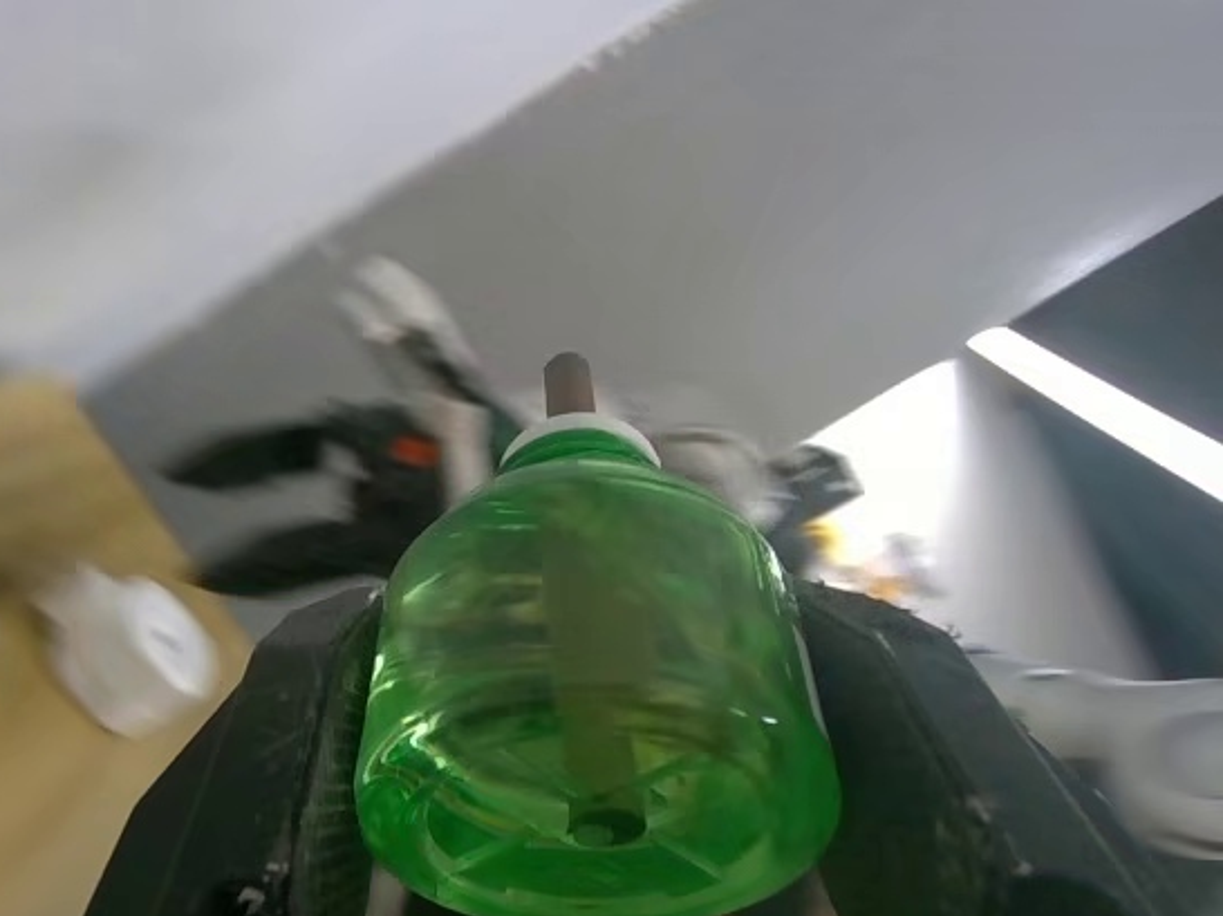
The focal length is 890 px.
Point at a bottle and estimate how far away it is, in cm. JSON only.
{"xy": [599, 749], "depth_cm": 7.3}
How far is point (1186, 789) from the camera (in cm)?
28.6
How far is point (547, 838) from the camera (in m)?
0.080
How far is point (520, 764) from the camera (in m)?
0.074
